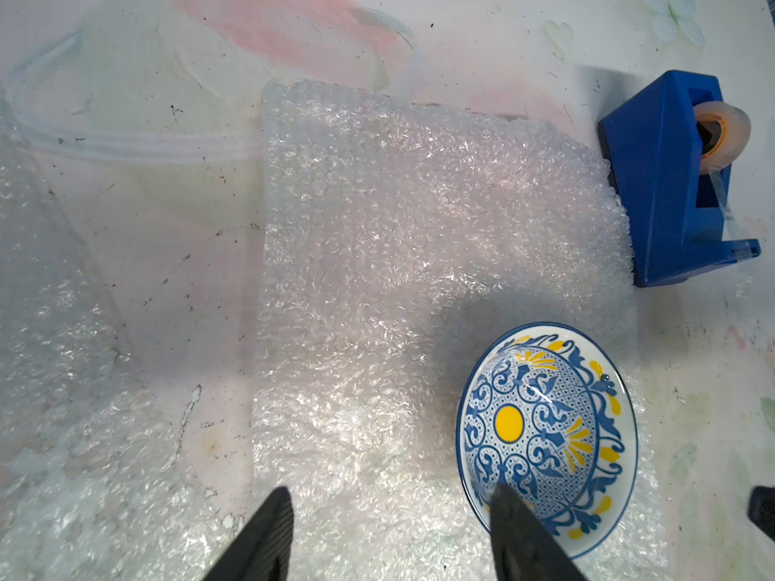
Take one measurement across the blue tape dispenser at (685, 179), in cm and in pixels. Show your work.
Physical span ≈ 14.8 cm
Opposite edges: (660, 76), (709, 271)
Apparent span = √((709 − 660)² + (271 − 76)²) = 201 px
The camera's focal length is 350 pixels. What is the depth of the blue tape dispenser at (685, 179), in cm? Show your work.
Distance from the camera = focal length × physical span ÷ apparent span = 350 × 14.8 ÷ 201 = 25.8 cm
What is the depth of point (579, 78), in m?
0.334
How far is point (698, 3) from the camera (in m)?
0.435
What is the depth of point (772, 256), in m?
0.385
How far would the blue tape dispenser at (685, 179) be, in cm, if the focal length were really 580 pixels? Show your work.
Distance from the camera = focal length × physical span ÷ apparent span = 580 × 14.8 ÷ 201 = 42.7 cm
